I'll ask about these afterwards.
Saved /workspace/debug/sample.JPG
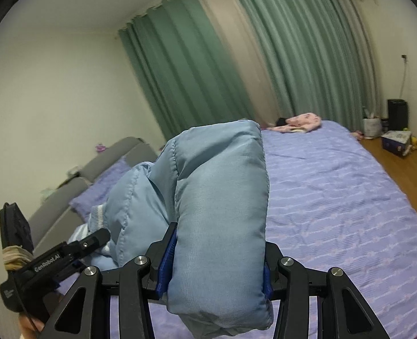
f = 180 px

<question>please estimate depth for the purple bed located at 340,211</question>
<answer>The depth is 497 mm.</answer>
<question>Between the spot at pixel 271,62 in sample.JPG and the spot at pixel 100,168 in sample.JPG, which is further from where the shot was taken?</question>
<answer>The spot at pixel 271,62 in sample.JPG is the more distant one.</answer>
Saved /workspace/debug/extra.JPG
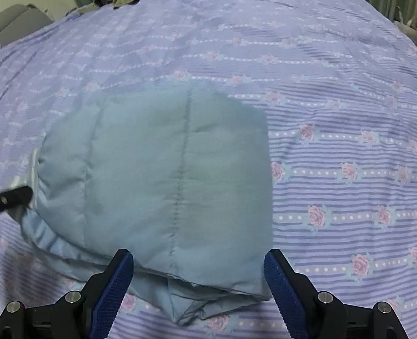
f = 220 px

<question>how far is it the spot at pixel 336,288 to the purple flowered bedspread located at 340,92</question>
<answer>I get 248 mm.</answer>
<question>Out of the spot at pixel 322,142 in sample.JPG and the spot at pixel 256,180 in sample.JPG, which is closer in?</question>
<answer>the spot at pixel 256,180 in sample.JPG</answer>
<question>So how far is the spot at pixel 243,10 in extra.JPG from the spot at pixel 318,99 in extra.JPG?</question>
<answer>Looks like 341 mm.</answer>
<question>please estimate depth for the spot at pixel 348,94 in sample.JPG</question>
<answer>That's 1554 mm.</answer>
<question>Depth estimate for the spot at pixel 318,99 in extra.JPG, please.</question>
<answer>260 mm or so.</answer>
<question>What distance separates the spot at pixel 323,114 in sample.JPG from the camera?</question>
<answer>It's about 1812 mm away.</answer>
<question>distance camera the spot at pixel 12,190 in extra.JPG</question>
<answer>Maybe 139 mm.</answer>
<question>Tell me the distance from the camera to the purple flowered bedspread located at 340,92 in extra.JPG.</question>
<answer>The camera is 262 mm from the purple flowered bedspread located at 340,92 in extra.JPG.</answer>
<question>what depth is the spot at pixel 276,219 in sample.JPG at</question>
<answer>605 mm or so.</answer>
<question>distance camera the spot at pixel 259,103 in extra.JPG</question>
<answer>That's 265 mm.</answer>
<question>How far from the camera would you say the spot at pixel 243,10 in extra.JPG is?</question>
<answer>Roughly 435 mm from the viewpoint.</answer>
